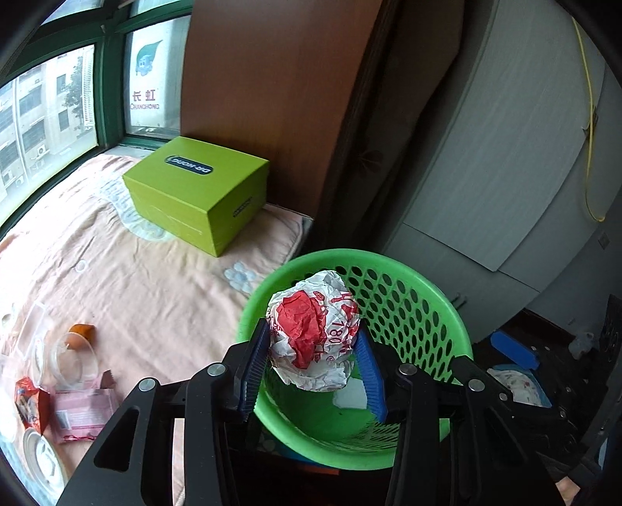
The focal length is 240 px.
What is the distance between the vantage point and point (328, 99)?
0.884ft

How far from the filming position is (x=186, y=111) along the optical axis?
0.323 meters

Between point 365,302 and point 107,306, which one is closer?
point 107,306

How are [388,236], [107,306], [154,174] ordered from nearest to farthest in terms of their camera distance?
[107,306] < [154,174] < [388,236]

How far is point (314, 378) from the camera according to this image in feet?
0.356

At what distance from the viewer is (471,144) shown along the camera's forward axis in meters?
0.402

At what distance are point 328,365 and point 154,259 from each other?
302 mm

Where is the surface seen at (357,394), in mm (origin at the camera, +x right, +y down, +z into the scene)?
(86, 237, 387)

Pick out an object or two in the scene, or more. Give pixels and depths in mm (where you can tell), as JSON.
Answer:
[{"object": "orange packet", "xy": [28, 401]}, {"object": "green mesh basket", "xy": [446, 307]}, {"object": "lime-green box", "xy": [198, 191], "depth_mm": 268}, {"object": "peach blanket", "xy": [155, 295], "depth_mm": 258}, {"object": "crumpled red-and-white wrapper", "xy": [315, 331], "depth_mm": 106}, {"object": "pink packet", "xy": [83, 408]}]

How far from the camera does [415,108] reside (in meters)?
0.468

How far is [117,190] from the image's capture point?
37.6 centimetres

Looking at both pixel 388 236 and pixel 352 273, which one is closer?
pixel 352 273

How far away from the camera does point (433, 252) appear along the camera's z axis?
0.643m

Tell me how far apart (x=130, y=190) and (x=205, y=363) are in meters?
0.299

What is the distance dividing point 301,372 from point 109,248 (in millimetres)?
369

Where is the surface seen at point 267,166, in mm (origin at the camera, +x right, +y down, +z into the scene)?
(-64, -148, 336)

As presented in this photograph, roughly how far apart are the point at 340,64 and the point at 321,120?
0.090 meters

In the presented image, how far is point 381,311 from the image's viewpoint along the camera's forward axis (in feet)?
1.211
